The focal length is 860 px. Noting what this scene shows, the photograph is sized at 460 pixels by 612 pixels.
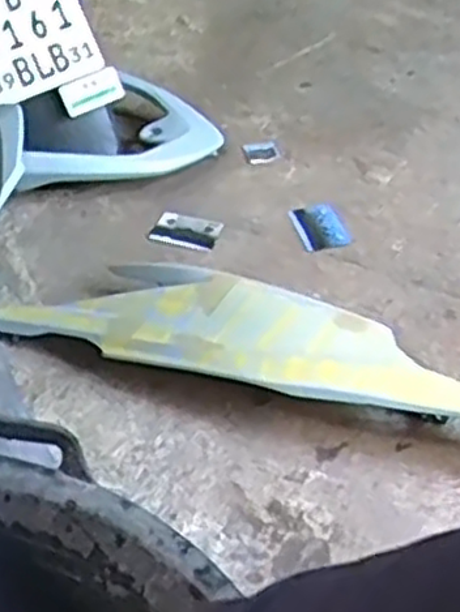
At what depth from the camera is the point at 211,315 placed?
92.3cm

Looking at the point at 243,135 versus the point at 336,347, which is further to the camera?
the point at 243,135

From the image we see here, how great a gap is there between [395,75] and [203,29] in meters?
0.35

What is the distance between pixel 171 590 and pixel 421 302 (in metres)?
0.59

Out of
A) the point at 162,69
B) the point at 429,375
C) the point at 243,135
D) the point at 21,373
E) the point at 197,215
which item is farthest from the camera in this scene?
the point at 162,69

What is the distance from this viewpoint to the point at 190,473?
0.87 m

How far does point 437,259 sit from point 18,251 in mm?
529

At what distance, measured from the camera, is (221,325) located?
909 mm

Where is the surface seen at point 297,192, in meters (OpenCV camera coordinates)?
(0.094, -0.159, 1.194)

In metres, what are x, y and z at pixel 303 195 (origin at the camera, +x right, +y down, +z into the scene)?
(0.102, -0.154, 1.188)

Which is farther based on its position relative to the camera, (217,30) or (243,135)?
(217,30)

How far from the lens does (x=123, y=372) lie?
3.083 feet

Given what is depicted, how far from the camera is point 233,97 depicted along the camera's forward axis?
1350mm

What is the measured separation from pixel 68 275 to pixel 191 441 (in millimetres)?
285

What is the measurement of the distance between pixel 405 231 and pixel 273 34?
0.58m

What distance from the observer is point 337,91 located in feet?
4.56

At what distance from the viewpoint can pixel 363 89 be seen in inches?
55.60

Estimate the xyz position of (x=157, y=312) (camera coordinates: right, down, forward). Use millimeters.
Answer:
(-78, 7, 924)

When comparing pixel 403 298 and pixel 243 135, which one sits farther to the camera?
pixel 243 135

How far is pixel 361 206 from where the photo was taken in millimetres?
1151

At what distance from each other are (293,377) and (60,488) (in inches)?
13.89

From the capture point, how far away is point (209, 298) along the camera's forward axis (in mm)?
942

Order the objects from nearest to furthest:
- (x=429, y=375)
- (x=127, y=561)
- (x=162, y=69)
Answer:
(x=127, y=561) < (x=429, y=375) < (x=162, y=69)
